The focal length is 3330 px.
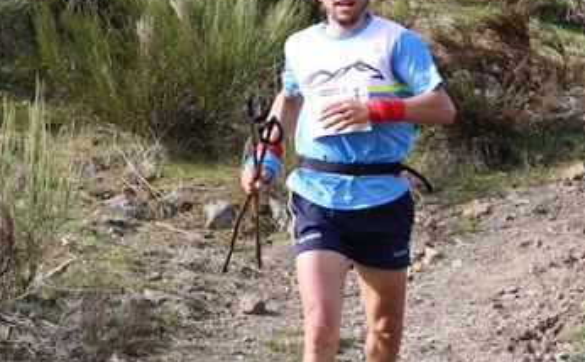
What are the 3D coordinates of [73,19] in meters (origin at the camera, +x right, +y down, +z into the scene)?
(-1.08, -0.80, 16.47)

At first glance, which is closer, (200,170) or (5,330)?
(5,330)

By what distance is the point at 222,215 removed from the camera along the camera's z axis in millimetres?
14613

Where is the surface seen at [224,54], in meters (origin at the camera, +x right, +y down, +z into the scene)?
(-0.33, -0.61, 16.01)

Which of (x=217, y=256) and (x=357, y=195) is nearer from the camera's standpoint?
(x=357, y=195)

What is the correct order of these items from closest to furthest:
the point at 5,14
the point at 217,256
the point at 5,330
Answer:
the point at 5,330, the point at 217,256, the point at 5,14

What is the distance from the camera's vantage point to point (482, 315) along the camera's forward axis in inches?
497

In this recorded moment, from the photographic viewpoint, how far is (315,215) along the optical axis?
9110mm

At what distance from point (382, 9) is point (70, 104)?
2.87 m

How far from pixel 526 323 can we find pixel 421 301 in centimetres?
107

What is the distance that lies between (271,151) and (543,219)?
5.29 metres

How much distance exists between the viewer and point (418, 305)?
43.2 ft

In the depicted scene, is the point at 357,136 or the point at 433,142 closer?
the point at 357,136

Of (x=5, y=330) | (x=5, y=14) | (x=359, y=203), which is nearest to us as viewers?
(x=359, y=203)

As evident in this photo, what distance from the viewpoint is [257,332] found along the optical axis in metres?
12.6

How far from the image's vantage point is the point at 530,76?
16558 mm

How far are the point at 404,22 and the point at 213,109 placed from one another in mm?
1877

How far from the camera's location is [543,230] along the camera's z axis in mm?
14348

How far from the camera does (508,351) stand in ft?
38.8

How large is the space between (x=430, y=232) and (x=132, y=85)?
74.9 inches

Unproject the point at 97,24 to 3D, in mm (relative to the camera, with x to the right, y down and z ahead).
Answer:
(-950, -761, 16237)

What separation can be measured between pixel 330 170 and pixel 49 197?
108 inches

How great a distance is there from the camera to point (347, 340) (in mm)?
12489
